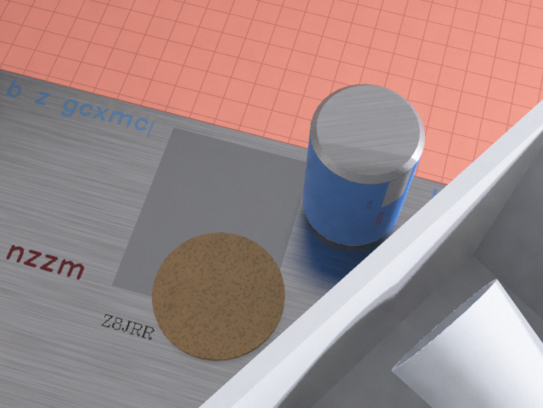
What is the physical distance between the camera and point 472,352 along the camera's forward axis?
0.386 meters

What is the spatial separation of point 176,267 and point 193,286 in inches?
0.78

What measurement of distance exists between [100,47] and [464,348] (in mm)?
1536

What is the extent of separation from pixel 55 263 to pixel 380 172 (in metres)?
0.251

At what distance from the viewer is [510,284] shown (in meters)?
0.582

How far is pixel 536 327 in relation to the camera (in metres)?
0.576

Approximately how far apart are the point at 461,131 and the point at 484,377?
1.378 metres

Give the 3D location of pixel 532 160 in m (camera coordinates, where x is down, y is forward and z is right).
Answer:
(-0.025, 0.462, 0.148)

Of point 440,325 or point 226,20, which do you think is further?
point 226,20

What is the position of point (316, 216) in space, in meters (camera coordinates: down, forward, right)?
(0.009, 0.584, 0.033)

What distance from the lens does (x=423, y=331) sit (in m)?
0.574

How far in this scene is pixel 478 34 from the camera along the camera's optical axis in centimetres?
181.7

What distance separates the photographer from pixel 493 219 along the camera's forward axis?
0.533 metres

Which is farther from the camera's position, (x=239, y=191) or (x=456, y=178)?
(x=239, y=191)

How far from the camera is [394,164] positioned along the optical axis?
20.04 inches

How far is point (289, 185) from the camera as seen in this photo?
62.5 cm

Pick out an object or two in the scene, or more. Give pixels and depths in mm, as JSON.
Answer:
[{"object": "coaster", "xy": [218, 296], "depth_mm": 582}]

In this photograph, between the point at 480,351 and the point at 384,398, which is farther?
the point at 384,398
